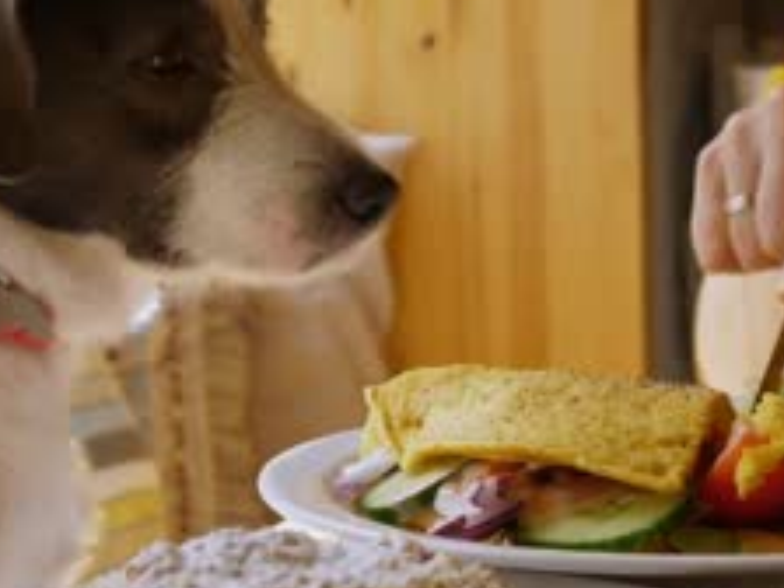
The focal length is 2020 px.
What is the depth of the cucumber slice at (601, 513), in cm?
66.0
